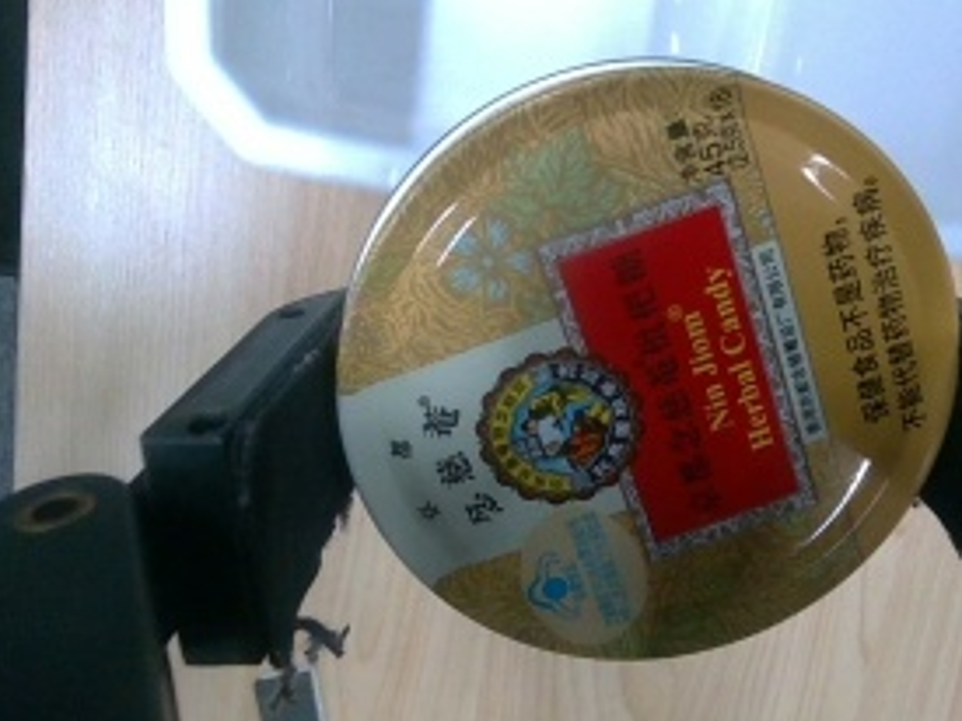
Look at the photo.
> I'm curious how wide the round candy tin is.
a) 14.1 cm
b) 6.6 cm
b) 6.6 cm
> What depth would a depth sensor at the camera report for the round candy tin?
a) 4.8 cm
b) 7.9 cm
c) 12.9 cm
b) 7.9 cm
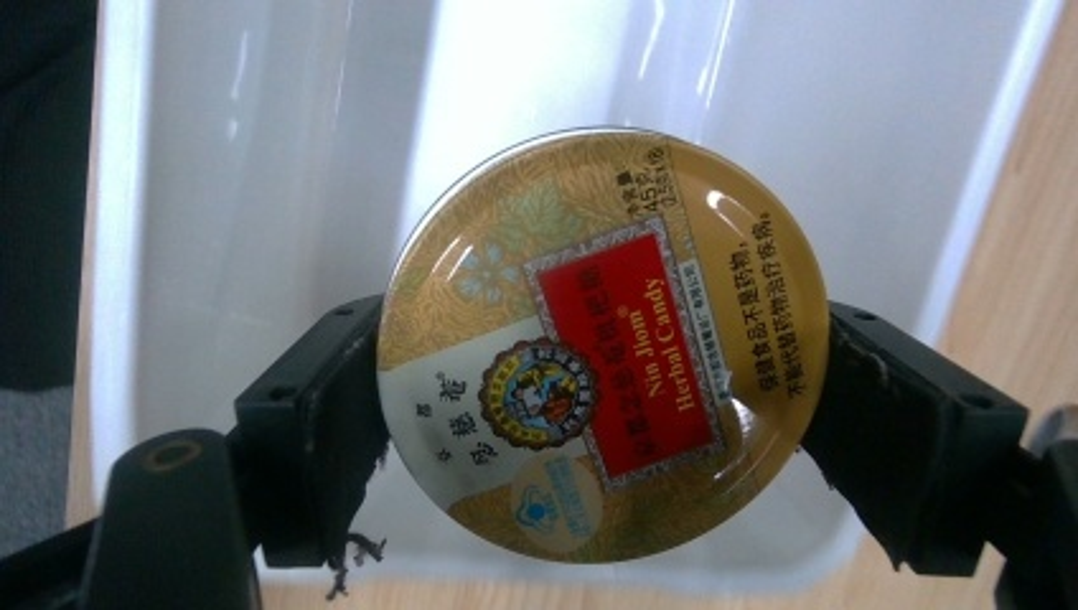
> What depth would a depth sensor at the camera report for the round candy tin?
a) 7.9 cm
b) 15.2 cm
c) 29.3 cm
a) 7.9 cm
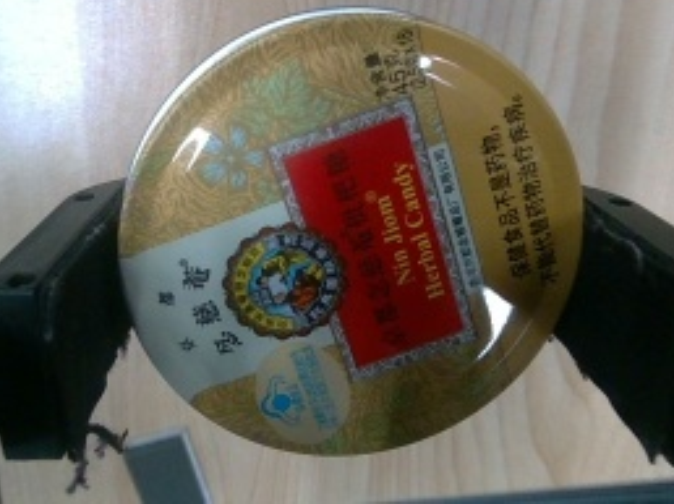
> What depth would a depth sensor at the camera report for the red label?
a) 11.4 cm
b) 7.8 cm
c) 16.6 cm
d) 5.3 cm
b) 7.8 cm
